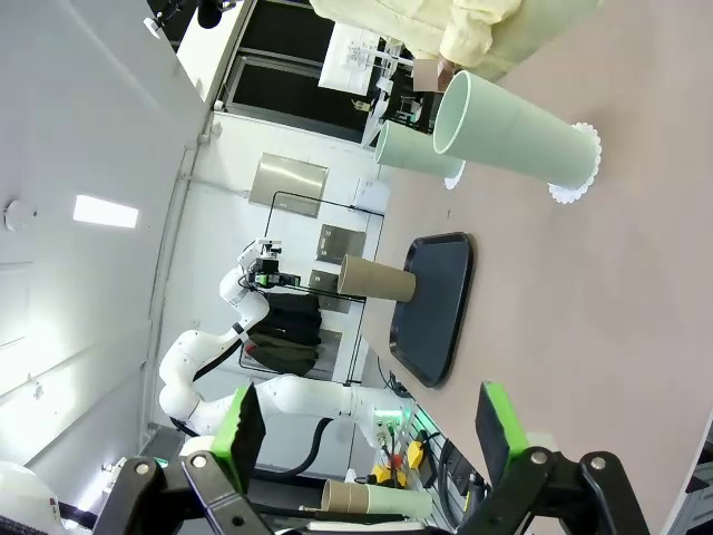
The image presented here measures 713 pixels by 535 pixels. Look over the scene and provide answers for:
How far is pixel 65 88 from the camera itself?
5.245 ft

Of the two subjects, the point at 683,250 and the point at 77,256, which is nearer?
the point at 683,250

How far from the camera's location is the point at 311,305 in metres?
4.307

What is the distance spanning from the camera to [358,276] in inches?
32.57

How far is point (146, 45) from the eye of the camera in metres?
2.286

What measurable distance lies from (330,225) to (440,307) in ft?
12.871

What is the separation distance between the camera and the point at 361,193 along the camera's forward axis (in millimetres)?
4523

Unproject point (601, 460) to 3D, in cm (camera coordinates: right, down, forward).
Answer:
(6.8, 5.1, 9.2)

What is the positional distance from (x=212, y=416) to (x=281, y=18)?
4.859 m

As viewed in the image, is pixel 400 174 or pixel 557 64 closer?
pixel 557 64

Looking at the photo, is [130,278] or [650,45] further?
[130,278]

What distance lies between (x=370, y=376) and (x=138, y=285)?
262.0 centimetres

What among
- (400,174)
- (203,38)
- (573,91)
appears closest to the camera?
(573,91)

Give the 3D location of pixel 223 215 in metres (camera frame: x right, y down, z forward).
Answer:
(-1.534, -0.742, 4.336)

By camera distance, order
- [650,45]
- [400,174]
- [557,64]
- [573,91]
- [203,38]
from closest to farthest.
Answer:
[650,45]
[573,91]
[557,64]
[400,174]
[203,38]

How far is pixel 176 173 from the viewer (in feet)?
12.624

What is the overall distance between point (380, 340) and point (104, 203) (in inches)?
97.41

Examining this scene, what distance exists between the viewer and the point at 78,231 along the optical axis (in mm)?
2199

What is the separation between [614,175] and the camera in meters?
0.328

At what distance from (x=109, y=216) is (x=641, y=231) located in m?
3.179

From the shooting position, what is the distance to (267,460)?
4.400 meters

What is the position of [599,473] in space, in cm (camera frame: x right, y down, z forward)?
(6.5, 5.2, 8.7)

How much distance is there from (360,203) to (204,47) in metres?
2.511
